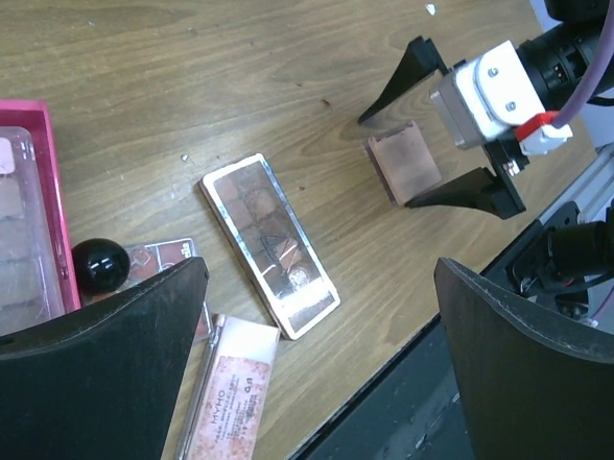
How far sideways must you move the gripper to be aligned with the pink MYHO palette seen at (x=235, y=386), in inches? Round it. 2 inches left
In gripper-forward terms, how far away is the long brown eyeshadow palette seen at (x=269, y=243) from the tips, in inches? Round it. approximately 4 inches
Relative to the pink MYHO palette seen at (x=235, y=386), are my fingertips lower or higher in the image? higher
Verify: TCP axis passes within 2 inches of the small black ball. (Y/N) N
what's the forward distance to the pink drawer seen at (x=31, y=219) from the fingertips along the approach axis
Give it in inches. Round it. approximately 2 inches
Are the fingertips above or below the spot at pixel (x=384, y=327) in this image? above
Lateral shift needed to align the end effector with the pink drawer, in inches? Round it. 6 inches left
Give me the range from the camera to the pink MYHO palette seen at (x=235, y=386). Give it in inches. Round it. approximately 10 inches
